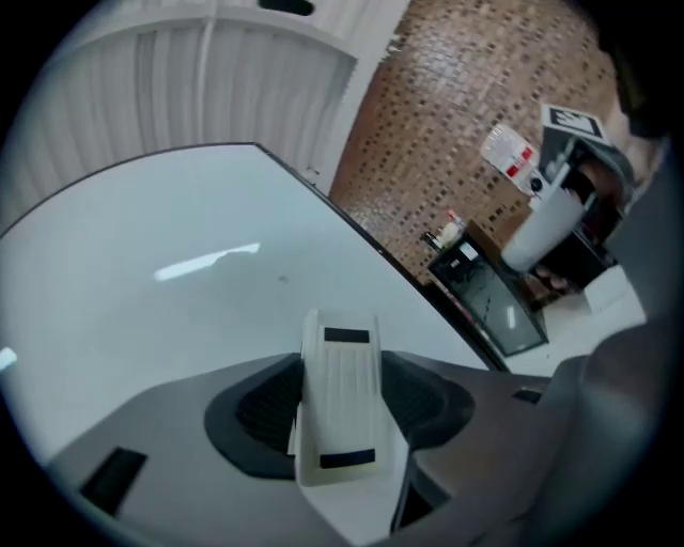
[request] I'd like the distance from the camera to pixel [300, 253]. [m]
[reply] 0.225 m.
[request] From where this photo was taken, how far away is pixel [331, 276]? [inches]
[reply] 8.8 in from the camera.
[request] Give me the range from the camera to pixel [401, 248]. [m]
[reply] It's 1.791 m away.
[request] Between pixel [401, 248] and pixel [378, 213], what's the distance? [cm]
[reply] 48.4 cm or so.
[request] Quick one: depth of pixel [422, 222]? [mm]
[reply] That's 1478 mm.
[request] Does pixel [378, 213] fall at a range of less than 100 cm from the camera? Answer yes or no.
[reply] No.
